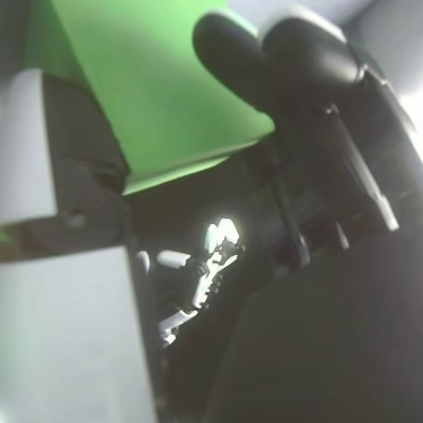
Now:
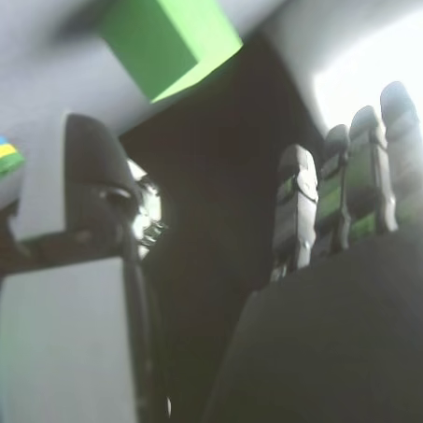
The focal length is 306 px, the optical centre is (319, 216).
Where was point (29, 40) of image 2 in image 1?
out of view
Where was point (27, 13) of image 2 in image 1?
out of view
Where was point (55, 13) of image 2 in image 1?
out of view
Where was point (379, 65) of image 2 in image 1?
out of view
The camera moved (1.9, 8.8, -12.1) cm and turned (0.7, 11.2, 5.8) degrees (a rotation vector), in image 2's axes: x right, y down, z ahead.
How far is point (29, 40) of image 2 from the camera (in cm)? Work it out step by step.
Match in image 1: out of view, so can't triangulate
Depth by eye: about 17.9 cm
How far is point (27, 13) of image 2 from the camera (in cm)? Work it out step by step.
Match in image 1: out of view, so can't triangulate
Depth by eye: about 15.6 cm
